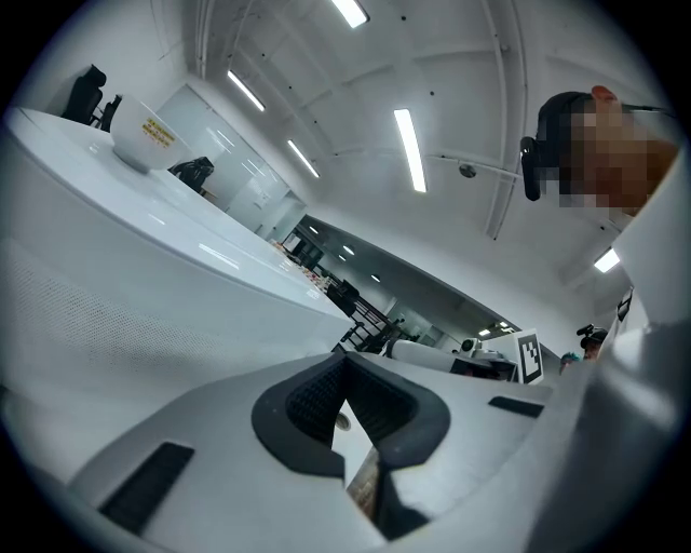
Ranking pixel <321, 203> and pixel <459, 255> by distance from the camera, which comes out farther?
Pixel <321, 203>.
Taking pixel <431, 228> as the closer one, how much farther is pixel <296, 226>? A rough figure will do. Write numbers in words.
Two hundred thirty-eight centimetres.
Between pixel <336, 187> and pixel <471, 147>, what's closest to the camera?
Pixel <471, 147>.
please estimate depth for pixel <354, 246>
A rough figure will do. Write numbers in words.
Four hundred ninety-two centimetres.
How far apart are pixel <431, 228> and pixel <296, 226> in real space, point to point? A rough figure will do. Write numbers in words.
Four hundred twenty centimetres.
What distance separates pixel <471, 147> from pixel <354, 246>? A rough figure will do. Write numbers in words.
Three hundred seventy-eight centimetres.
